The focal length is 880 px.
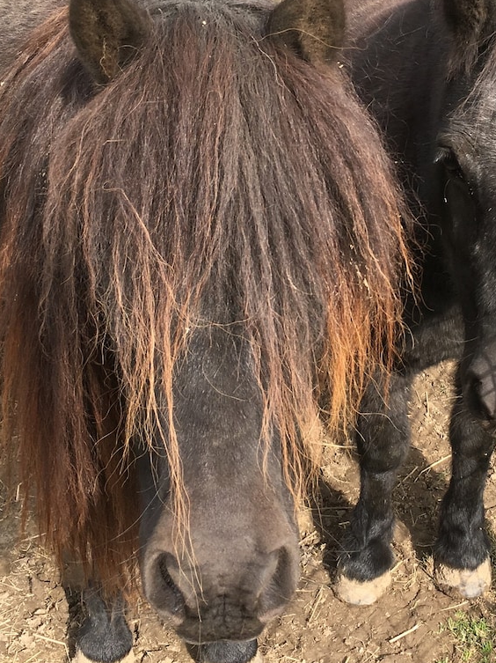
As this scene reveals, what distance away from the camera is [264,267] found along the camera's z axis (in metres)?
1.55

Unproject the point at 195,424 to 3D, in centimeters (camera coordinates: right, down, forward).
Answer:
(-9, 16, 160)

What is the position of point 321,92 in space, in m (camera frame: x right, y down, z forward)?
(0.14, -0.48, 1.71)

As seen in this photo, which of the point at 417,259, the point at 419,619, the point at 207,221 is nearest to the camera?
the point at 207,221

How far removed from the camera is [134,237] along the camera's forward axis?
1.56 meters

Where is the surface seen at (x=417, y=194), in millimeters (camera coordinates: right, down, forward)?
(496, -401, 2525)

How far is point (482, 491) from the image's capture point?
3.02 metres

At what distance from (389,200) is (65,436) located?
0.83 meters

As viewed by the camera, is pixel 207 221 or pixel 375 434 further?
pixel 375 434

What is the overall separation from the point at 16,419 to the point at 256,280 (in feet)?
2.62

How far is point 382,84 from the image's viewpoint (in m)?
2.74

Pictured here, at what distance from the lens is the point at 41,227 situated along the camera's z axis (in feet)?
5.80

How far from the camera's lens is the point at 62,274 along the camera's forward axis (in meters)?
1.72

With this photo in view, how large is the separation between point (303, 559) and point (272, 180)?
195cm

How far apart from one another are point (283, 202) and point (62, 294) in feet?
1.52

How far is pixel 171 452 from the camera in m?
1.60

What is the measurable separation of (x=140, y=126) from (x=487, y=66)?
1040 millimetres

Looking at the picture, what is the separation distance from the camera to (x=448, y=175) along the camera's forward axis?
2.27m

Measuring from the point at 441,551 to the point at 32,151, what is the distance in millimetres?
2002

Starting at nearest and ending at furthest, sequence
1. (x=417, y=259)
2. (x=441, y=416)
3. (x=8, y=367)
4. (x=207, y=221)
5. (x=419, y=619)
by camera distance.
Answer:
(x=207, y=221), (x=8, y=367), (x=417, y=259), (x=419, y=619), (x=441, y=416)

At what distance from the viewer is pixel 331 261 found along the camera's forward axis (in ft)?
5.46

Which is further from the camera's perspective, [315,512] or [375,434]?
[315,512]
